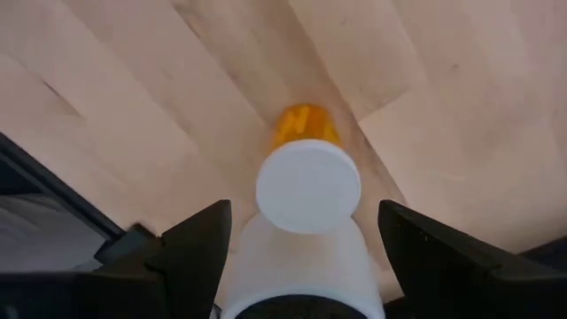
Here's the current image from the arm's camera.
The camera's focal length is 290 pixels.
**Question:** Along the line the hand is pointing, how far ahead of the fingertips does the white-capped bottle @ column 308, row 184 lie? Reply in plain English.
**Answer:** 0.007 m in the pointing direction.

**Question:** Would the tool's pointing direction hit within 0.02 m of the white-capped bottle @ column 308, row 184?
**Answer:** Yes.

